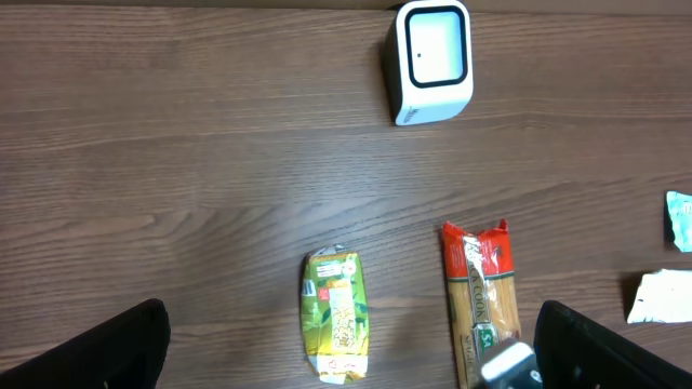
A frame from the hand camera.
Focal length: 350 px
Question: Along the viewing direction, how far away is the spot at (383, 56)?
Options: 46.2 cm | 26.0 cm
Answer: 46.2 cm

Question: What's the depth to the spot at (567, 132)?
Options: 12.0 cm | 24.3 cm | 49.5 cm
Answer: 49.5 cm

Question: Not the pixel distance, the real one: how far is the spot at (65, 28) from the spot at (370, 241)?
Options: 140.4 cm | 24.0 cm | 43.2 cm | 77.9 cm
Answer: 43.2 cm

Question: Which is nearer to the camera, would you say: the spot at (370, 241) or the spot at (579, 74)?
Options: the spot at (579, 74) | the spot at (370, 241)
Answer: the spot at (370, 241)

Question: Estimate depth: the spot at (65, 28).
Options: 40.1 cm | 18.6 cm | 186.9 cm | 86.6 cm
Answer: 40.1 cm

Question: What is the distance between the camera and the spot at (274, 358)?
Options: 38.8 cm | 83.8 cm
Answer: 38.8 cm

